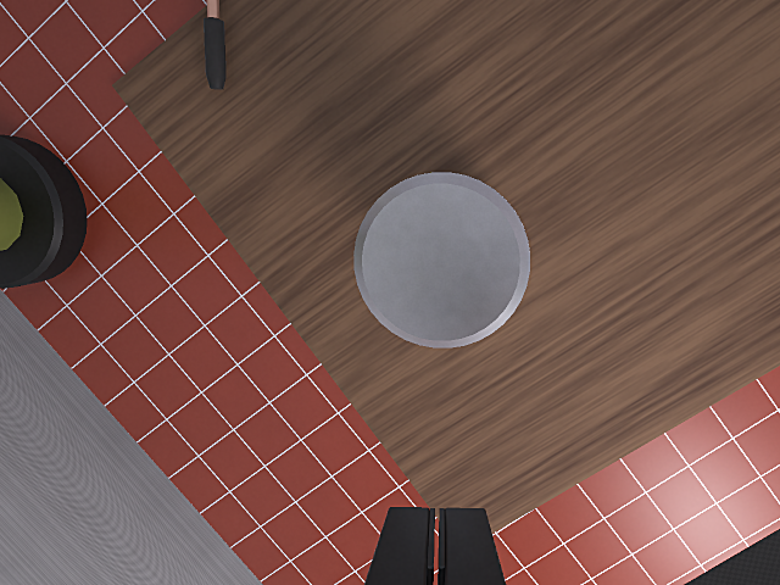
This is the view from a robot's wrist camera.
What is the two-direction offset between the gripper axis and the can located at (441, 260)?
To face the can located at (441, 260) head-on, the hand should translate 0.1 cm to the right and 6.4 cm up.

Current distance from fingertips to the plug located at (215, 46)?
The plug located at (215, 46) is located 28.4 cm from the end effector's fingertips.

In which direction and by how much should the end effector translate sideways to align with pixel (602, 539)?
To line the gripper up with pixel (602, 539), it needs to move 10.5 cm to the right.

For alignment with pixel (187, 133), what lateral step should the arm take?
Lining my fingers up with pixel (187, 133) takes a sideways move of 14.8 cm to the left.

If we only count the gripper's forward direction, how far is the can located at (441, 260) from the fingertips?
Along the gripper's pointing direction, the can located at (441, 260) lies ahead of the fingertips by 7.4 cm.

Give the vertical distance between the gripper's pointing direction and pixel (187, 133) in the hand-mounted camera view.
According to the wrist camera, pixel (187, 133) sits relative to the claw's center line at 13.4 cm up.

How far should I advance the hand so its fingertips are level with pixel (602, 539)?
Along the gripper's pointing direction, pixel (602, 539) lies ahead of the fingertips by 20.8 cm.

